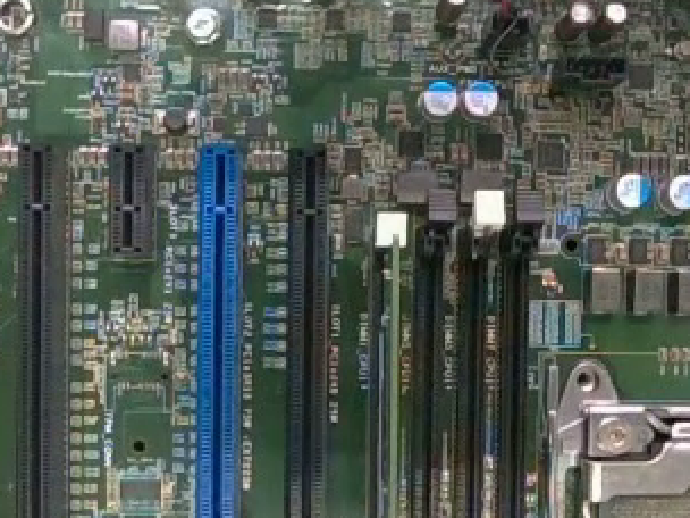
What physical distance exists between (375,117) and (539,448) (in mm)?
89

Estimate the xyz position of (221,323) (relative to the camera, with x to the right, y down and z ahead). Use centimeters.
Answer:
(-2.8, 1.5, 20.6)

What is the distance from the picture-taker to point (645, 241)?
0.705 ft

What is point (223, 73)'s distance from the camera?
0.217m

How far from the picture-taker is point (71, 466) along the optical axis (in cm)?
21.2

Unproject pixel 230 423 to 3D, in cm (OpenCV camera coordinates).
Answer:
(-2.6, 3.8, 20.2)

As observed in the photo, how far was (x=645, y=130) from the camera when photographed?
218 millimetres

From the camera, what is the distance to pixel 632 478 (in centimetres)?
20.5

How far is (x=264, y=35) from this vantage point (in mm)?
218

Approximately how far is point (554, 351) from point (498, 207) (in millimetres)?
41

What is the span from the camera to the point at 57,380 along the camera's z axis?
211 mm

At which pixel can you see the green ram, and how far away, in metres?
[393,430], 0.212 metres

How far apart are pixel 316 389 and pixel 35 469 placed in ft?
0.223

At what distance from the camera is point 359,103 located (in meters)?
0.217

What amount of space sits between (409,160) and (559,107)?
0.038 m
